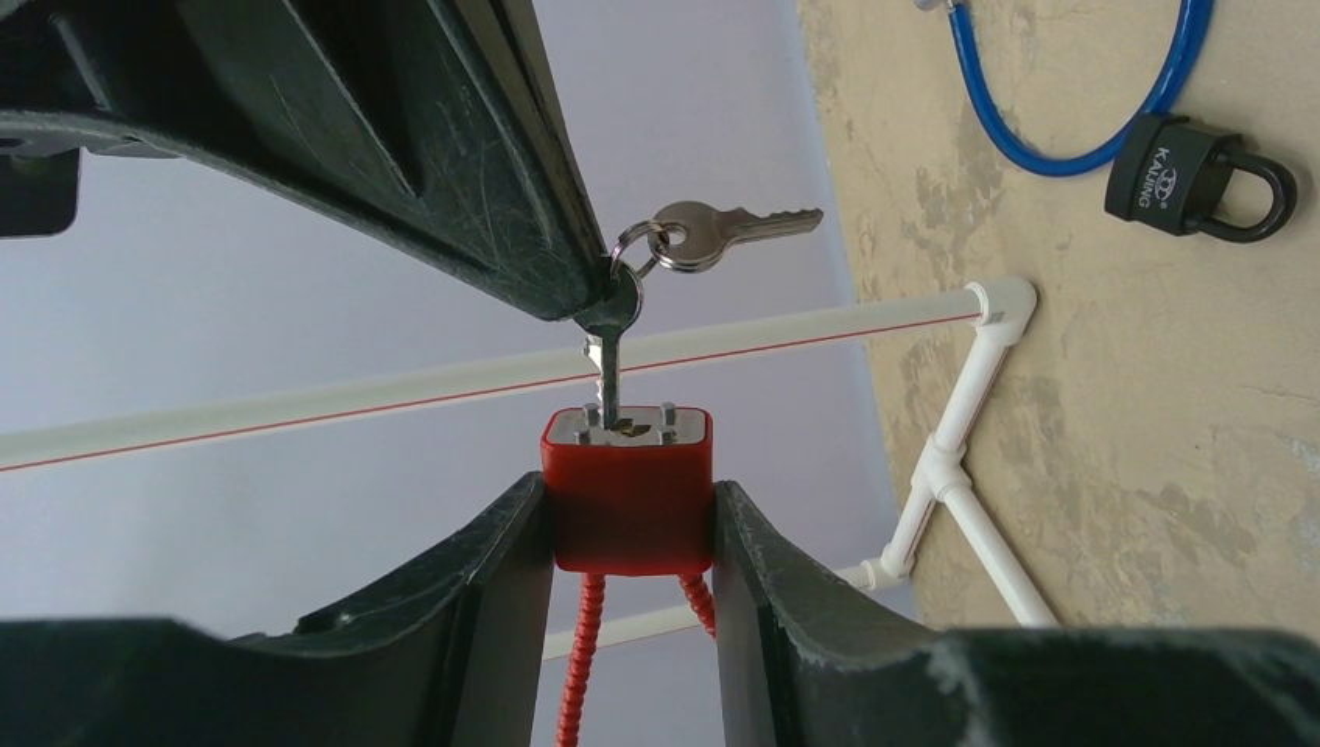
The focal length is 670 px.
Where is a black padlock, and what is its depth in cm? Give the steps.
Pixel: (1180, 159)
Edge pixels: (1189, 234), (1220, 133)
Span in pixels = √((1220 − 1189)² + (234 − 133)²) = 106 px
Physical span ≈ 5.0 cm
Depth = focal length × physical span / span in pixels = 670 × 5.0 / 106 = 31.6 cm
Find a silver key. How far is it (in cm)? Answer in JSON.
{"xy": [712, 229], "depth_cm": 12.2}
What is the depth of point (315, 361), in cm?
71.9
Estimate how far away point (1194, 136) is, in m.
0.335
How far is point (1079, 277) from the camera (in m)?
0.449
